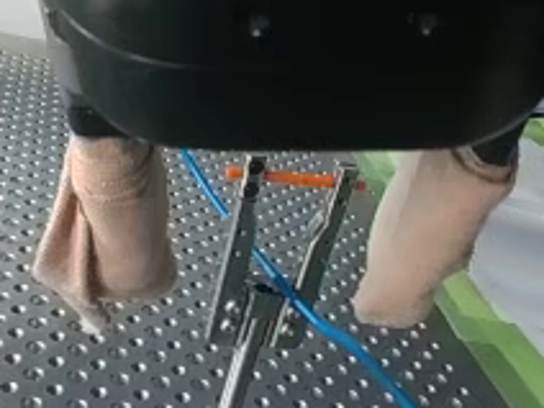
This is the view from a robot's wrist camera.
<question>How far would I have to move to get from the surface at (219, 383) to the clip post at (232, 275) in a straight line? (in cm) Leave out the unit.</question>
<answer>17</answer>
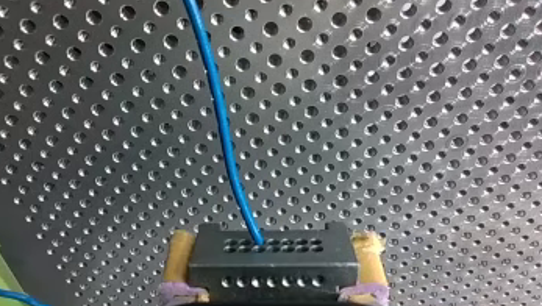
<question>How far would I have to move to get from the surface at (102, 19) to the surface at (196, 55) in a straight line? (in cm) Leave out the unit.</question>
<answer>6</answer>
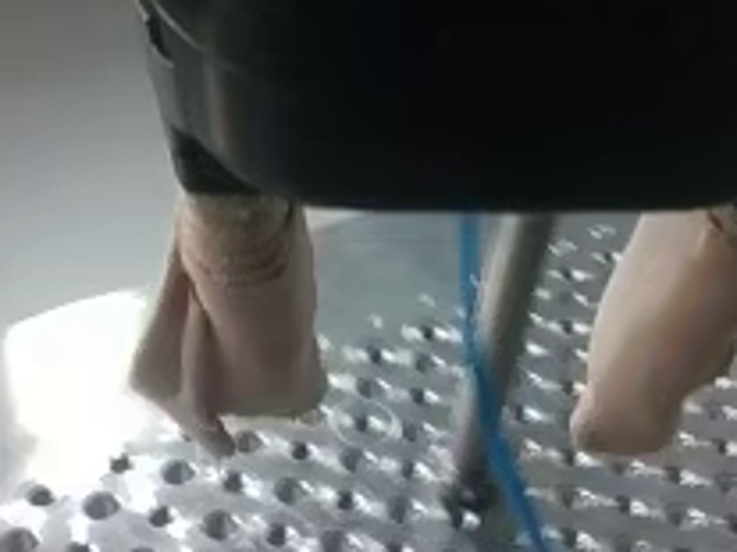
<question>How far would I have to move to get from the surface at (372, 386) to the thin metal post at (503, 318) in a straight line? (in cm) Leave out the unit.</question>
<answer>7</answer>
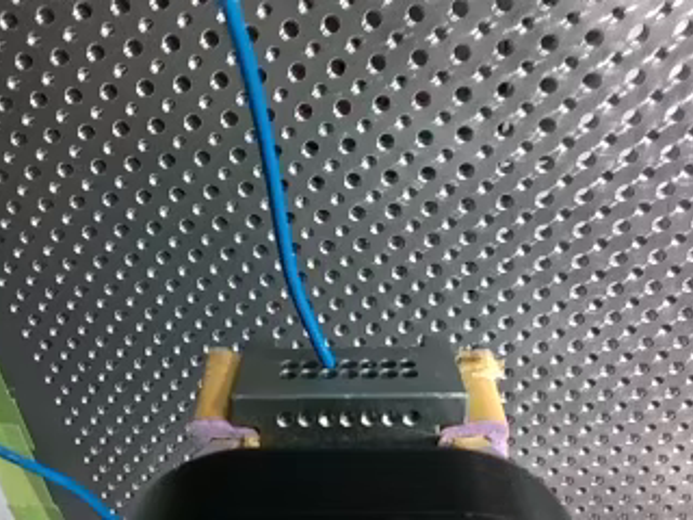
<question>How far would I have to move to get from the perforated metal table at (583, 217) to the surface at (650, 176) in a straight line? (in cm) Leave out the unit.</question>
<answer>4</answer>
